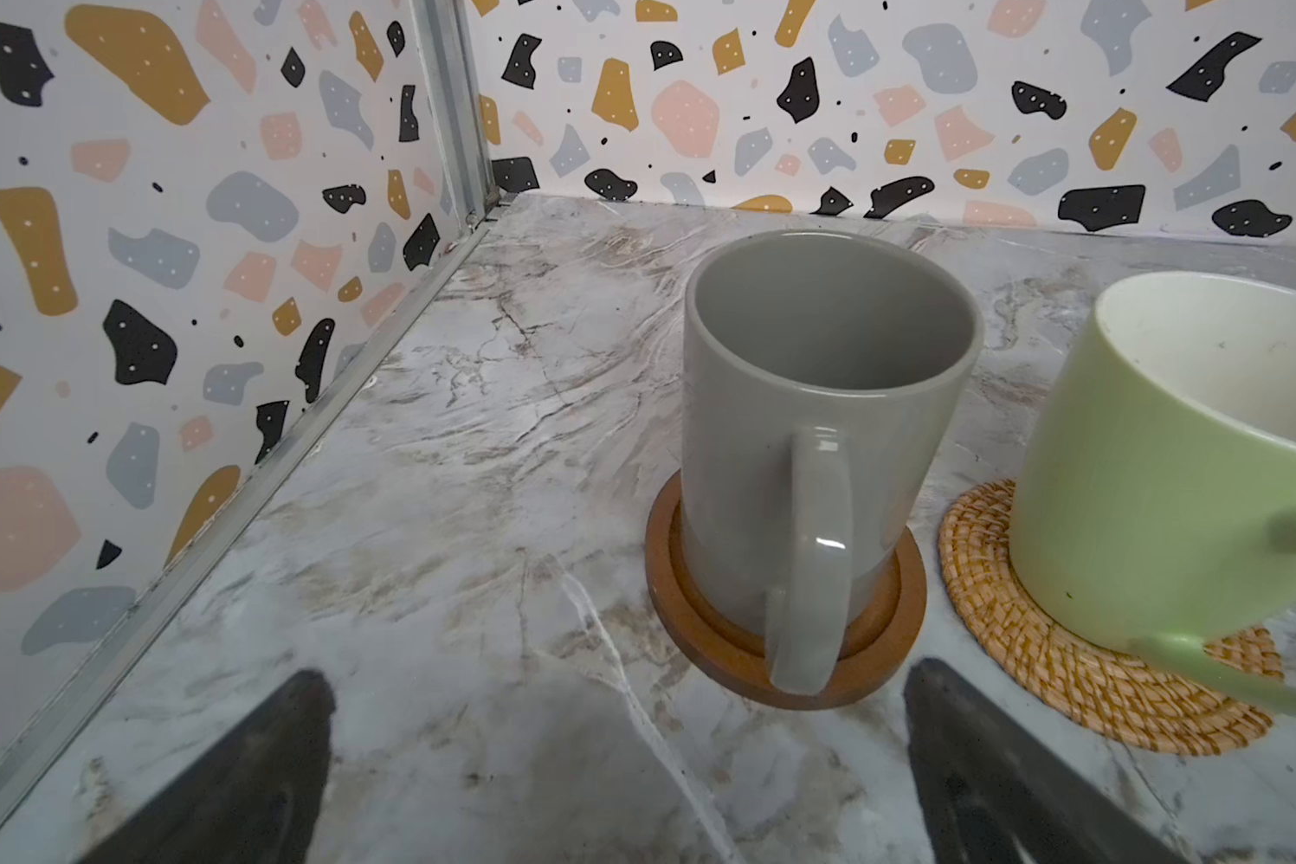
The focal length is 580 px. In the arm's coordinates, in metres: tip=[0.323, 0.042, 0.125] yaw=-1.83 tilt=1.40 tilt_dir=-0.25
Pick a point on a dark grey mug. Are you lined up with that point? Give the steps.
Dark grey mug: at (829, 328)
Going straight down, the gripper lands: below the picture
Gap right in the picture ≈ 0.080 m
Gap up in the picture ≈ 0.132 m
Picture right, in the arm's axes = (cos(yaw), sin(yaw)) = (cos(-1.83), sin(-1.83)) = (-0.256, -0.967)
Picture up, in the arm's axes = (-sin(yaw), cos(yaw)) = (0.967, -0.256)
Move = gap right · picture right + gap up · picture up = 0.080 · (-0.256, -0.967) + 0.132 · (0.967, -0.256) = (0.107, -0.111) m
New position = tip + move = (0.323, 0.042) + (0.107, -0.111) = (0.430, -0.069) m
Length of the move = √(0.107² + (-0.111)²) = 0.154 m
Lined up (within 0.02 m)? 0.154 ≥ 0.02, so no
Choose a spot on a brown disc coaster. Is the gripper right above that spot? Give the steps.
Brown disc coaster: at (714, 641)
Going straight down, the gripper lands: below the picture
Gap right in the picture ≈ 0.033 m
Gap up in the picture ≈ 0.069 m
Picture right, in the arm's axes = (cos(yaw), sin(yaw)) = (cos(-1.83), sin(-1.83)) = (-0.256, -0.967)
Picture up, in the arm's axes = (-sin(yaw), cos(yaw)) = (0.967, -0.256)
Move = gap right · picture right + gap up · picture up = 0.033 · (-0.256, -0.967) + 0.069 · (0.967, -0.256) = (0.058, -0.050) m
New position = tip + move = (0.323, 0.042) + (0.058, -0.050) = (0.381, -0.008) m
Length of the move = √(0.058² + (-0.050)²) = 0.077 m
Lined up (within 0.02 m)? 0.077 ≥ 0.02, so no
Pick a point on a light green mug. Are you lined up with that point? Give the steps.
Light green mug: at (1245, 440)
Going straight down, the gripper lands: below the picture
Gap right in the picture ≈ 0.154 m
Gap up in the picture ≈ 0.058 m
Picture right, in the arm's axes = (cos(yaw), sin(yaw)) = (cos(-1.83), sin(-1.83)) = (-0.256, -0.967)
Picture up, in the arm's axes = (-sin(yaw), cos(yaw)) = (0.967, -0.256)
Move = gap right · picture right + gap up · picture up = 0.154 · (-0.256, -0.967) + 0.058 · (0.967, -0.256) = (0.017, -0.164) m
New position = tip + move = (0.323, 0.042) + (0.017, -0.164) = (0.340, -0.122) m
Length of the move = √(0.017² + (-0.164)²) = 0.165 m
Lined up (within 0.02 m)? 0.165 ≥ 0.02, so no
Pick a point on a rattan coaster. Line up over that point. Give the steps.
Rattan coaster: at (1124, 699)
Going straight down, the gripper lands: below the picture
Gap right in the picture ≈ 0.169 m
Gap up in the picture ≈ 0.049 m
Picture right, in the arm's axes = (cos(yaw), sin(yaw)) = (cos(-1.83), sin(-1.83)) = (-0.256, -0.967)
Picture up, in the arm's axes = (-sin(yaw), cos(yaw)) = (0.967, -0.256)
Move = gap right · picture right + gap up · picture up = 0.169 · (-0.256, -0.967) + 0.049 · (0.967, -0.256) = (0.004, -0.176) m
New position = tip + move = (0.323, 0.042) + (0.004, -0.176) = (0.327, -0.134) m
Length of the move = √(0.004² + (-0.176)²) = 0.176 m
Already lined up (within 0.02 m)? 0.176 ≥ 0.02, so no
